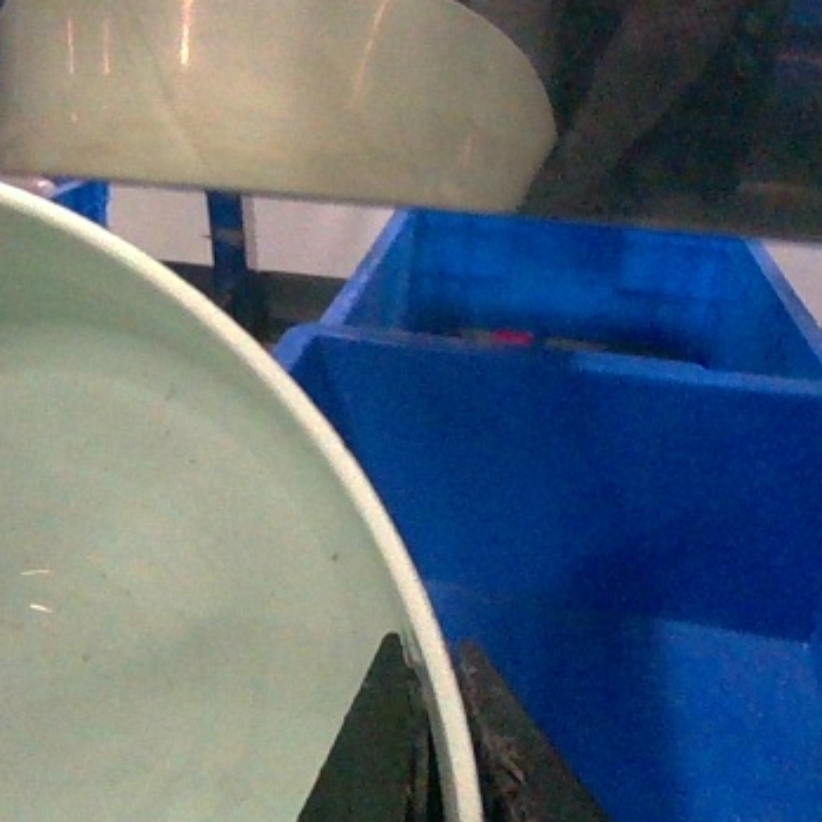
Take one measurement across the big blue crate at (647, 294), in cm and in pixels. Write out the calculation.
True size ~ 32.9 cm
Edge pixels: (363, 262), (808, 313)
Size in the image = sqrt((808 - 363)**2 + (313 - 262)**2) = 448 px
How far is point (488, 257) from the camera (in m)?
0.946
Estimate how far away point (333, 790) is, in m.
0.075
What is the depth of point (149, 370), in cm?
10.8
